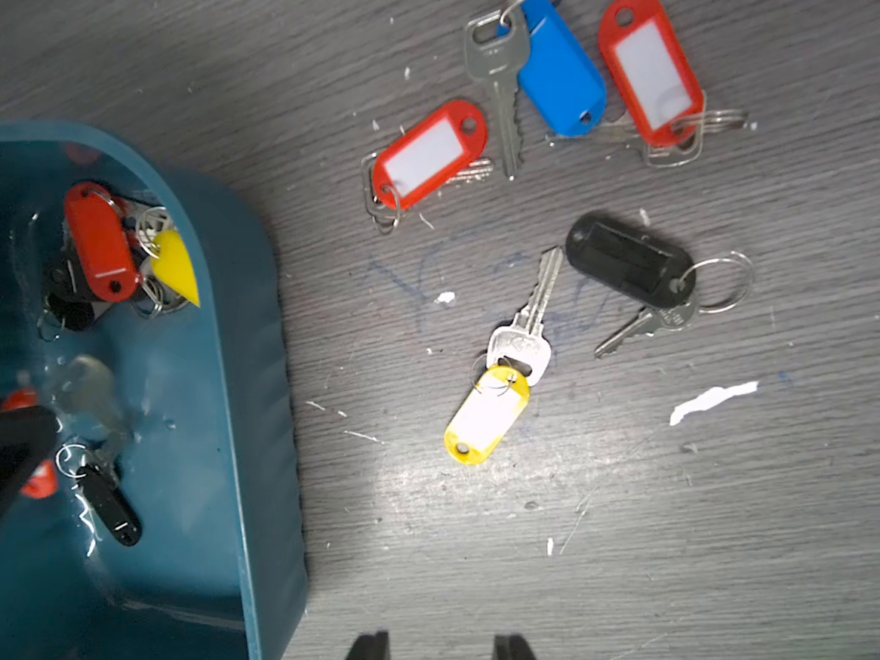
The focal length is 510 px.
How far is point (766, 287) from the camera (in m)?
0.18
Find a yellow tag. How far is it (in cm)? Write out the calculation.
Pixel: (499, 398)
Edge pixels: (455, 458), (518, 370)
Span in the image = √((518 - 455)² + (458 - 370)²) = 108 px
Actual span ≈ 4.9 cm
Depth = focal length · actual span / span in the image = 510 · 4.9 / 108 = 23.1 cm
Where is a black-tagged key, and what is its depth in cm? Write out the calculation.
Pixel: (614, 250)
Edge pixels: (571, 229), (692, 290)
Span in the image = √((692 - 571)² + (290 - 229)²) = 136 px
Actual span ≈ 4.9 cm
Depth = focal length · actual span / span in the image = 510 · 4.9 / 136 = 18.4 cm
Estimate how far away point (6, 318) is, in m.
0.24
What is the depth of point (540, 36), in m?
0.17
